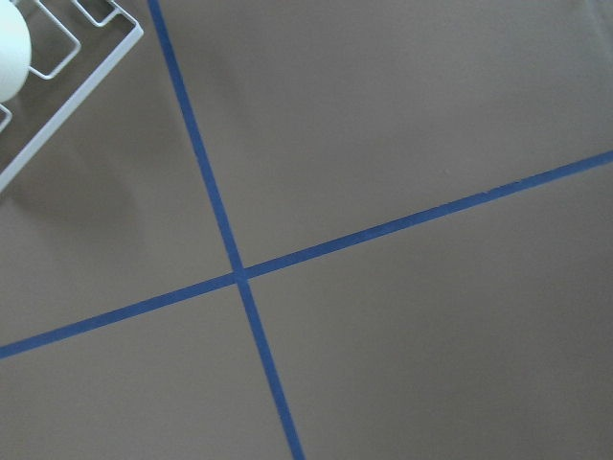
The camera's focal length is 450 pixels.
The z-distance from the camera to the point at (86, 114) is 43.0 cm.
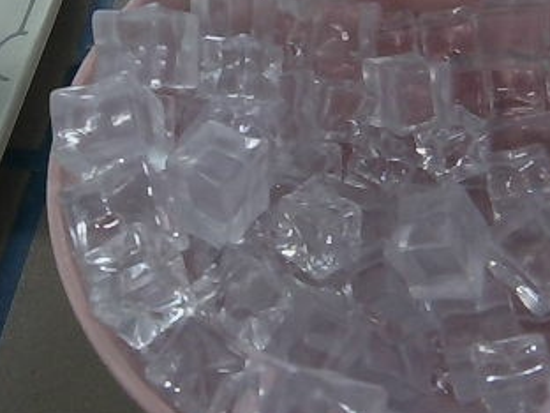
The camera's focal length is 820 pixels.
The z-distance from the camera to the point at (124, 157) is 20.9 cm.
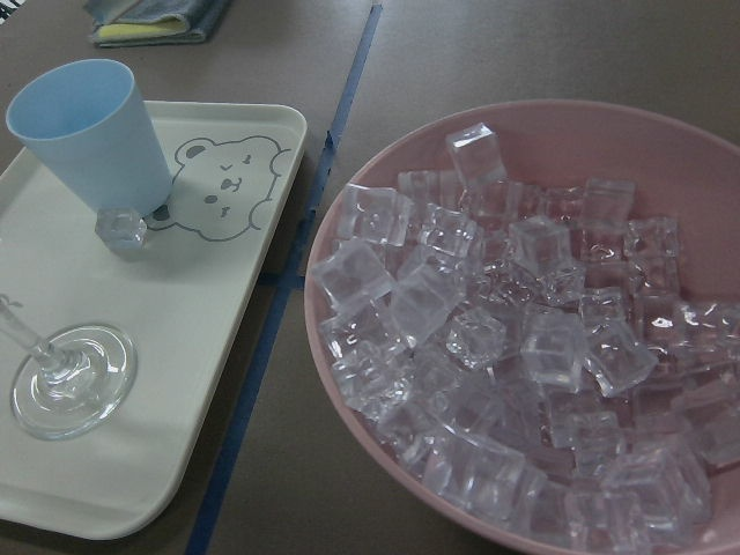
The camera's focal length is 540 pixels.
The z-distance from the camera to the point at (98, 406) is 29.4 cm.
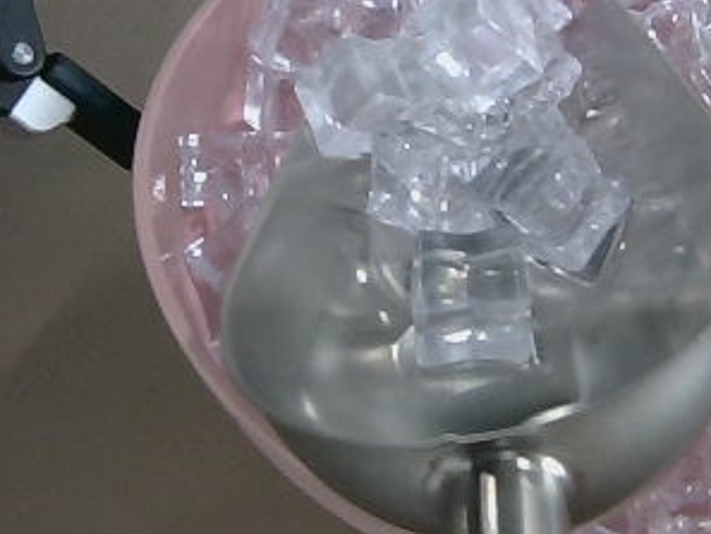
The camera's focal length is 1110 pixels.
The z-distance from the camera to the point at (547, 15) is 21.5 cm.
